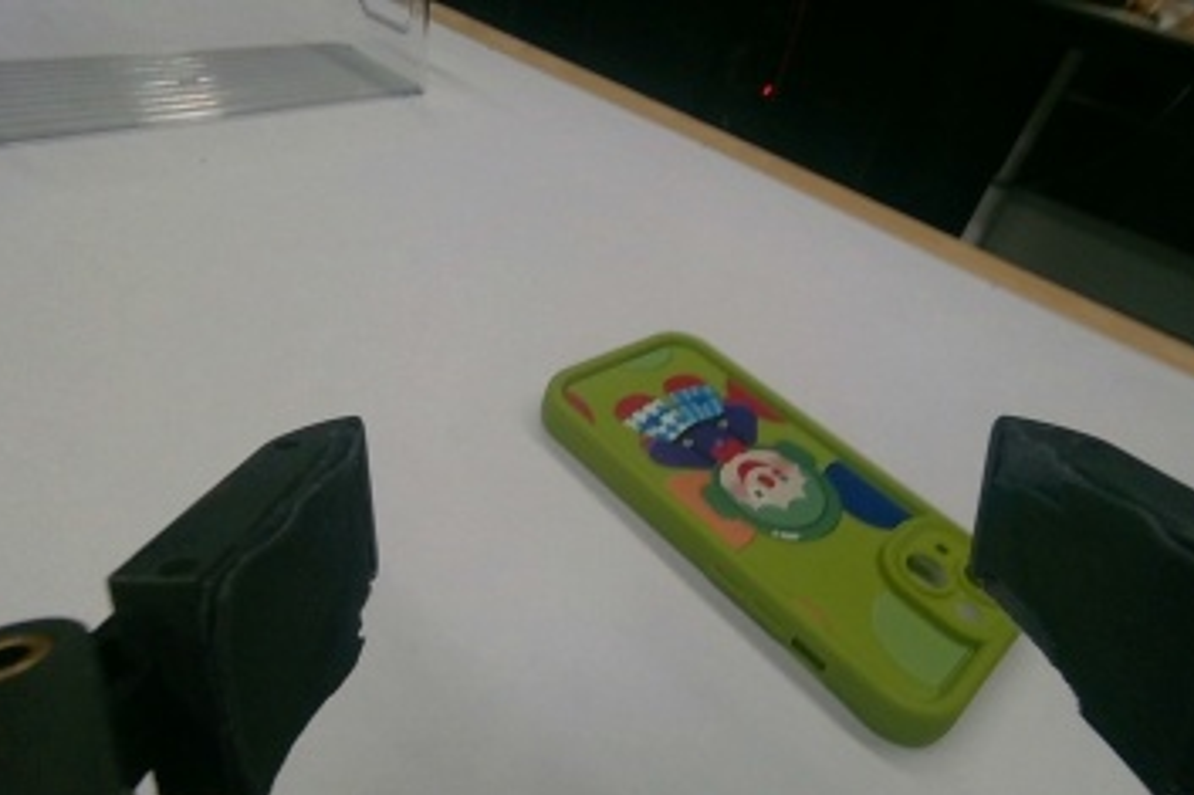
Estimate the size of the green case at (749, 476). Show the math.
Real span ≈ 14.5 cm
Opposite edges: (615, 352), (975, 685)
Apparent span = √((975 − 615)² + (685 − 352)²) = 490 px
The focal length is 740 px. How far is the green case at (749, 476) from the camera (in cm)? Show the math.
Depth = focal length × real span ÷ apparent span = 740 × 14.5 ÷ 490 = 21.9 cm
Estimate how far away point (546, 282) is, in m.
0.314
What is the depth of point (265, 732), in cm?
6.7
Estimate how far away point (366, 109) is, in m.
0.420
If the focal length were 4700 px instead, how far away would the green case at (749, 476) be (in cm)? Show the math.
Depth = focal length × real span ÷ apparent span = 4700 × 14.5 ÷ 490 = 139.1 cm
